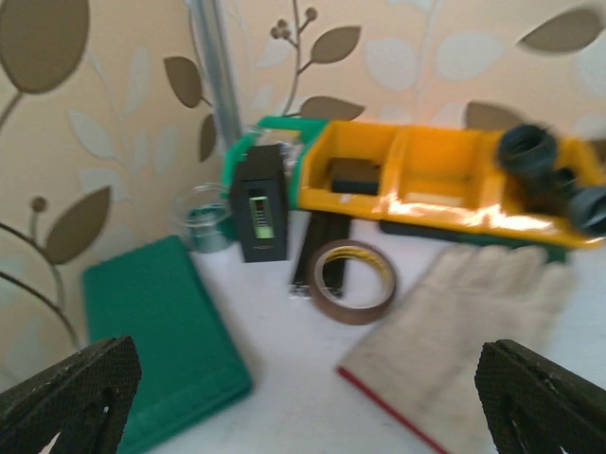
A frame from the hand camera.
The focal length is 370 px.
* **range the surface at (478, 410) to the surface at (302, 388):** 147 mm
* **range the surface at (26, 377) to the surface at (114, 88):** 341 mm
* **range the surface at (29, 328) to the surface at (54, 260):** 75 mm
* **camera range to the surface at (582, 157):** 489 mm
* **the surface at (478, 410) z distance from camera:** 286 mm
